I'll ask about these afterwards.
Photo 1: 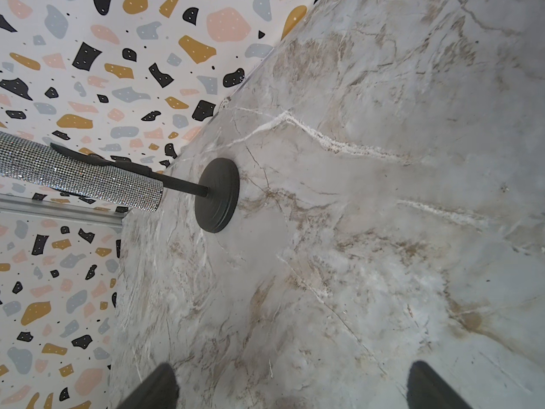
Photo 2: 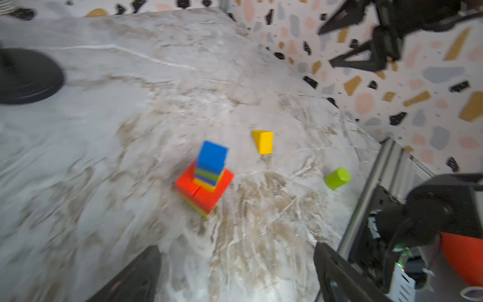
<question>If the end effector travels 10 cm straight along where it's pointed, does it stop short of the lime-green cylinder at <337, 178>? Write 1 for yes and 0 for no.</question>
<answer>1</answer>
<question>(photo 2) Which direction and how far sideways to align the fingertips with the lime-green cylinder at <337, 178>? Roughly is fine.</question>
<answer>Right: 19 cm.</answer>
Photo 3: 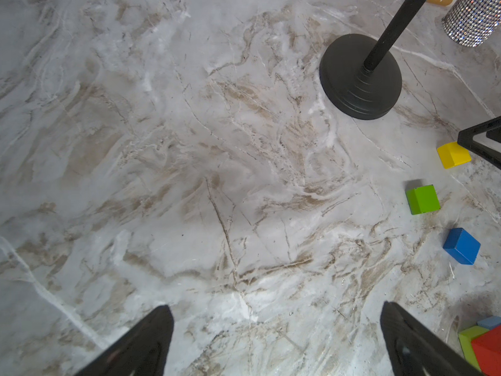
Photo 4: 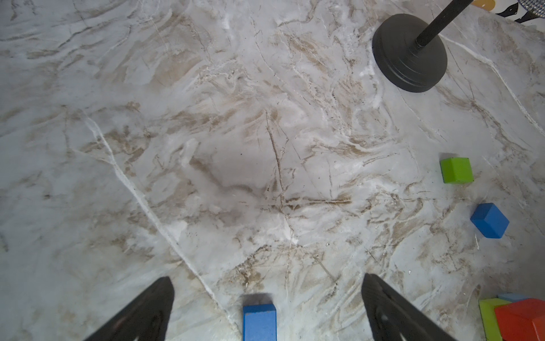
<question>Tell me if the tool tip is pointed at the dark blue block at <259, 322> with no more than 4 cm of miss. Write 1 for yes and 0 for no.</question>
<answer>0</answer>
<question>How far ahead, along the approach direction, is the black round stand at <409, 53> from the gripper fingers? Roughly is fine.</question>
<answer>25 cm.</answer>
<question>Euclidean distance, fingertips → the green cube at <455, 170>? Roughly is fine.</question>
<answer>29 cm.</answer>
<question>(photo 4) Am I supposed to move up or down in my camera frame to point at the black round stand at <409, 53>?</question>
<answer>Up.</answer>
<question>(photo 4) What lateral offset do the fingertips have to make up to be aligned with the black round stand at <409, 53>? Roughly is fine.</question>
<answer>Right: 20 cm.</answer>
